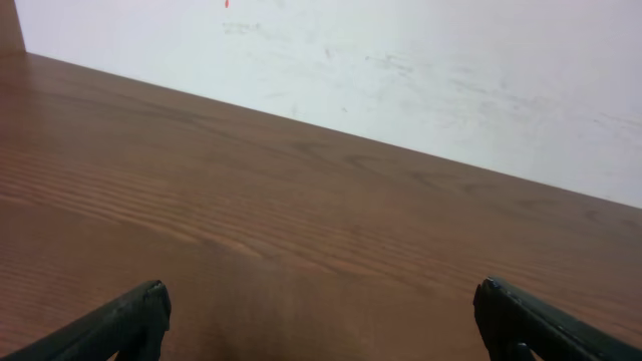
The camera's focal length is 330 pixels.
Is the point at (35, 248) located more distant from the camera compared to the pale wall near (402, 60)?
No
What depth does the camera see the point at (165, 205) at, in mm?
349 mm
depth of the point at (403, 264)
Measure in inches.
14.2 in
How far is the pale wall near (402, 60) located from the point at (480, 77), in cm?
13.8 cm
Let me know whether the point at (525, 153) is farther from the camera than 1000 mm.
No
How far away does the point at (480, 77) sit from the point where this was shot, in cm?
55.4 cm
